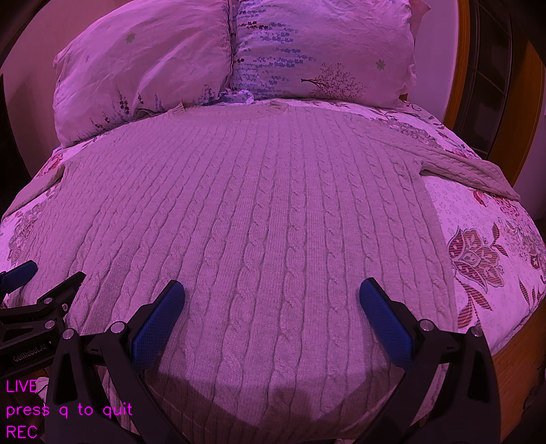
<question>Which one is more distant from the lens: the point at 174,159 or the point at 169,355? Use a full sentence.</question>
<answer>Out of the point at 174,159 and the point at 169,355, the one further from the camera is the point at 174,159.</answer>
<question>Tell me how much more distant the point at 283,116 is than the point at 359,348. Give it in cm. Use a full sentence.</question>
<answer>How much farther the point at 283,116 is than the point at 359,348 from the camera: 20.2cm.</answer>
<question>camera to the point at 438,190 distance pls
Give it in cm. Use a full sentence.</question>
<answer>The camera is separated from the point at 438,190 by 17.6cm.</answer>
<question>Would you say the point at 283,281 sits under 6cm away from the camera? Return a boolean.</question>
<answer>False</answer>
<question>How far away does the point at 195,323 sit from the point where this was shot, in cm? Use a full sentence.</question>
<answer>The distance from the camera to the point at 195,323 is 10.0cm.</answer>
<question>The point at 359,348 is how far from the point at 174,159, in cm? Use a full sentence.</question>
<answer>The actual distance between the point at 174,159 and the point at 359,348 is close to 24.2cm.</answer>
